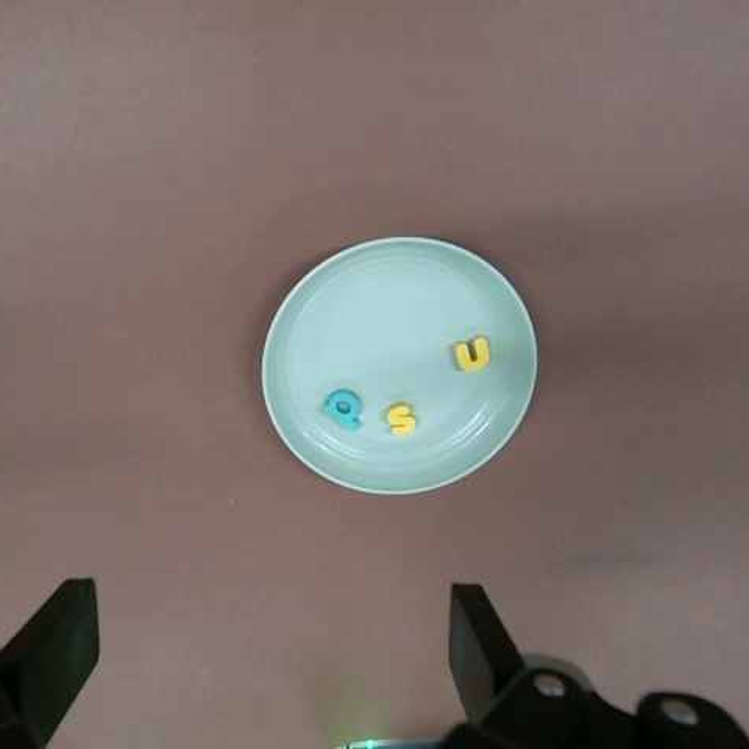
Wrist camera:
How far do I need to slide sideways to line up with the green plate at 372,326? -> right 52 millimetres
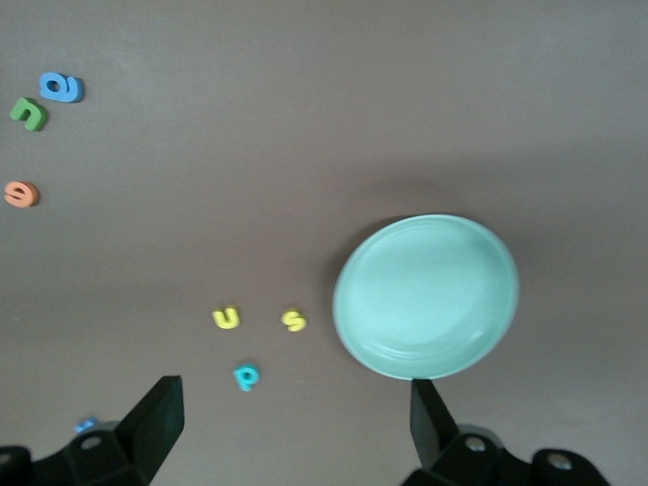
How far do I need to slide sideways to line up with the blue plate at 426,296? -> right 126 millimetres
